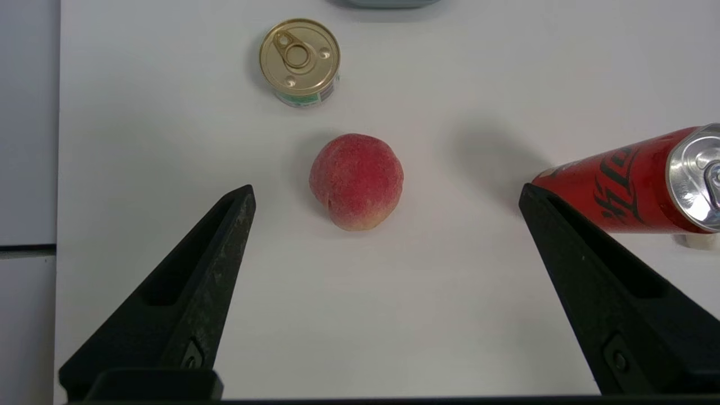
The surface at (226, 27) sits 33.4 cm from the camera.
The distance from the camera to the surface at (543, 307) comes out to 31.4 cm.
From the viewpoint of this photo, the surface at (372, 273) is 31.4 cm away.
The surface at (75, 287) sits 30.6 cm from the camera.
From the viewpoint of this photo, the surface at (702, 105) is 33.6 cm away.
